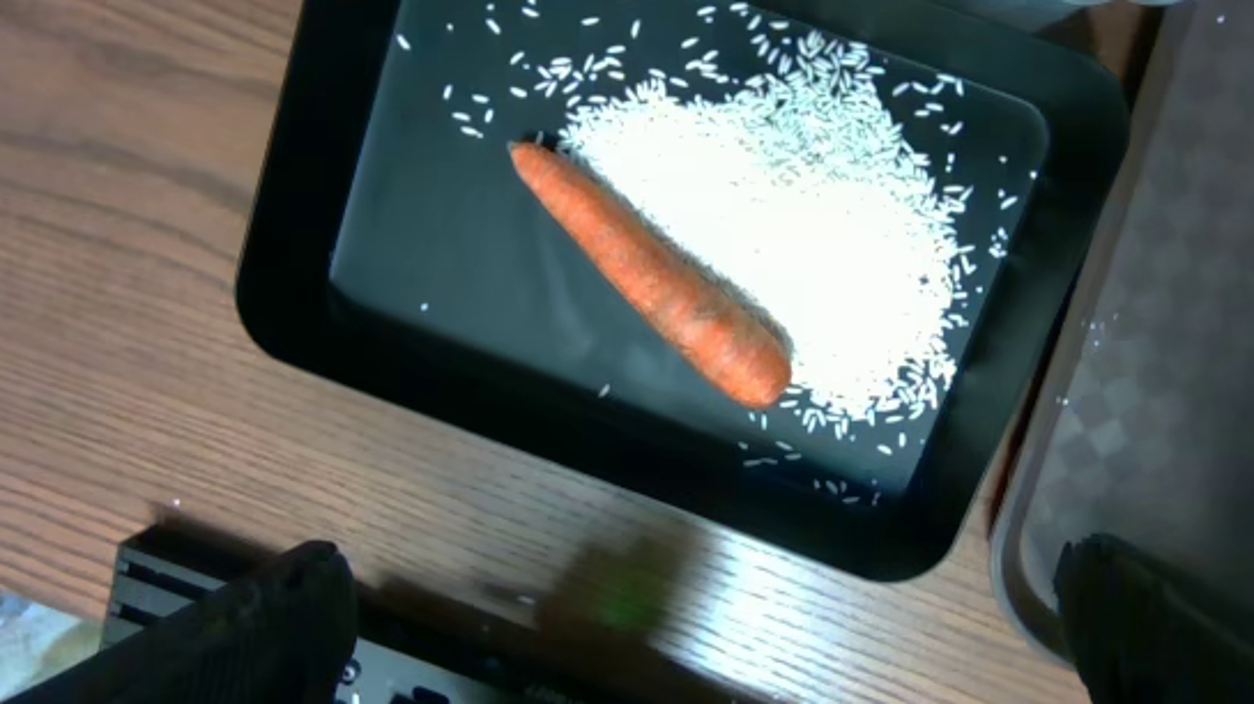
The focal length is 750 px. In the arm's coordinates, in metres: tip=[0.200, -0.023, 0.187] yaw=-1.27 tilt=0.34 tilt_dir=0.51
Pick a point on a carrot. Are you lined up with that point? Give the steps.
Carrot: at (728, 346)
Spot straight below the gripper: (733, 349)
Error right in the picture ~ -0.002 m
Error up in the picture ~ 0.002 m
Picture right, in the arm's axes = (cos(yaw), sin(yaw)) = (cos(-1.27), sin(-1.27)) = (0.296, -0.955)
Picture up, in the arm's axes = (-sin(yaw), cos(yaw)) = (0.955, 0.296)
Move = error right * picture right + error up * picture up = -0.002 * (0.296, -0.955) + 0.002 * (0.955, 0.296) = (0.001, 0.003) m
Goal = tip + move = (0.200, -0.023) + (0.001, 0.003) = (0.201, -0.020) m
Distance to move = sqrt(0.001**2 + 0.003**2) = 0.003 m
Lined up (within 0.02 m)? 0.003 < 0.02, so yes
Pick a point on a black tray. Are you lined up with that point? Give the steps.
Black tray: at (334, 281)
Spot straight below the gripper: (733, 349)
Error right in the picture ~ -0.163 m
Error up in the picture ~ 0.020 m
Picture right, in the arm's axes = (cos(yaw), sin(yaw)) = (cos(-1.27), sin(-1.27)) = (0.296, -0.955)
Picture up, in the arm's axes = (-sin(yaw), cos(yaw)) = (0.955, 0.296)
Move = error right * picture right + error up * picture up = -0.163 * (0.296, -0.955) + 0.020 * (0.955, 0.296) = (-0.029, 0.162) m
Goal = tip + move = (0.200, -0.023) + (-0.029, 0.162) = (0.171, 0.139) m
Distance to move = sqrt((-0.029)**2 + 0.162**2) = 0.165 m
Lined up (within 0.02 m)? 0.165 >= 0.02, so no
